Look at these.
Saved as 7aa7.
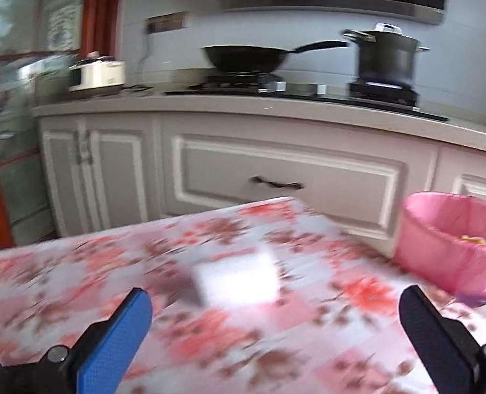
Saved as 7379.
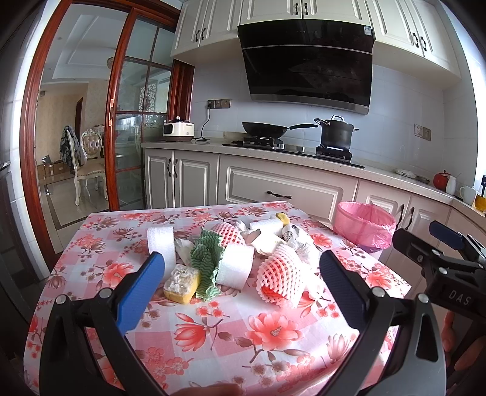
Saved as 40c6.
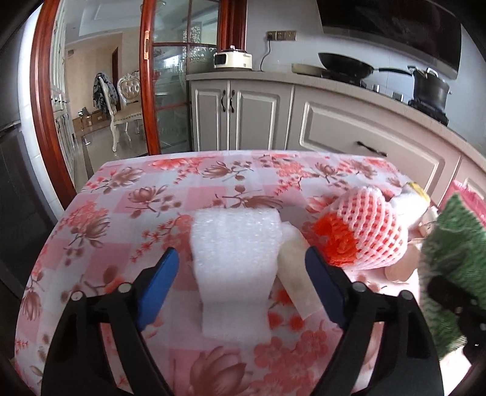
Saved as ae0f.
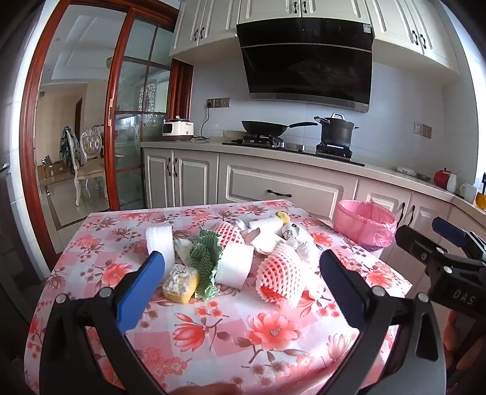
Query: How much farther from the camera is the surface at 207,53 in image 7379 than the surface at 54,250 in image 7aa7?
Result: 82.3 centimetres
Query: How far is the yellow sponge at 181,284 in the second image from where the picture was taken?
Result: 27.4 centimetres
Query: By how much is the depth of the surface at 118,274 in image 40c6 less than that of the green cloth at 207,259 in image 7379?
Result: 17.9 centimetres
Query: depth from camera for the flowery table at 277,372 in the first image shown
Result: 24.1 centimetres
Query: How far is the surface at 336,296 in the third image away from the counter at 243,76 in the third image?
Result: 95.4 centimetres
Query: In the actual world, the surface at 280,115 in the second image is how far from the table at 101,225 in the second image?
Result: 137.5 centimetres
